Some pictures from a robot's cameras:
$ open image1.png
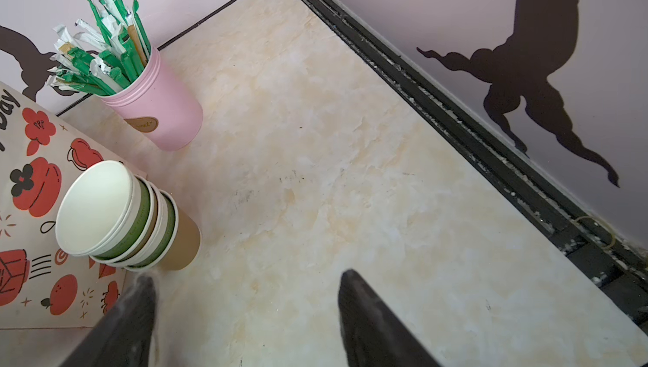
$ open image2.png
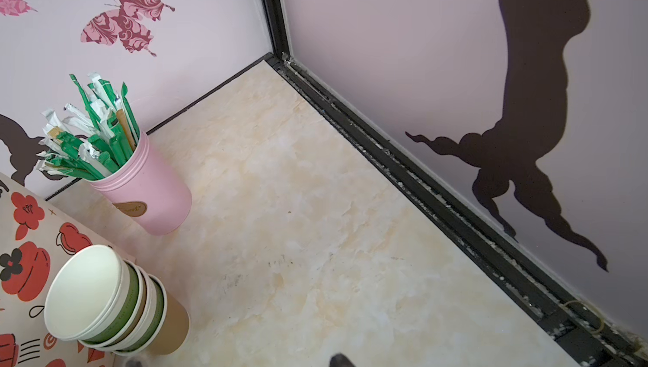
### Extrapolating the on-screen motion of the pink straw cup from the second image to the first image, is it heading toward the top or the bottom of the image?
the top

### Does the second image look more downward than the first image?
no

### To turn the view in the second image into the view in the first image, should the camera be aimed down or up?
down

